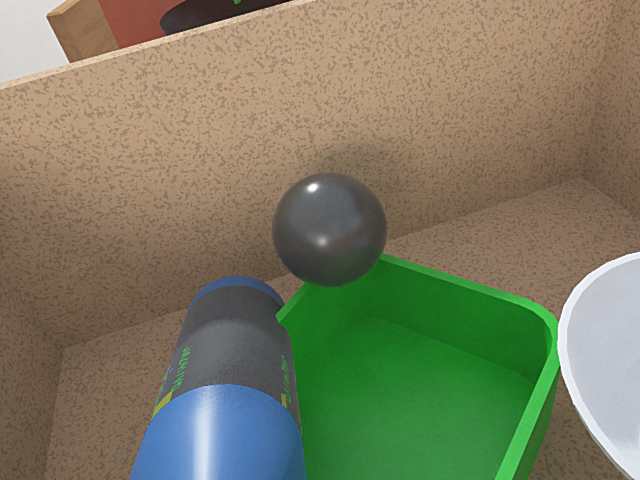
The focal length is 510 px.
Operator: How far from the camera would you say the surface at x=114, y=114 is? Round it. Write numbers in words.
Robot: twenty-six centimetres
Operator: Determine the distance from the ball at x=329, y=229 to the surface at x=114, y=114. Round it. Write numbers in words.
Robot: thirteen centimetres
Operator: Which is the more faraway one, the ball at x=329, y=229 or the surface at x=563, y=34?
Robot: the surface at x=563, y=34
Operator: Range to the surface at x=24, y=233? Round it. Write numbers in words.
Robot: twenty-eight centimetres
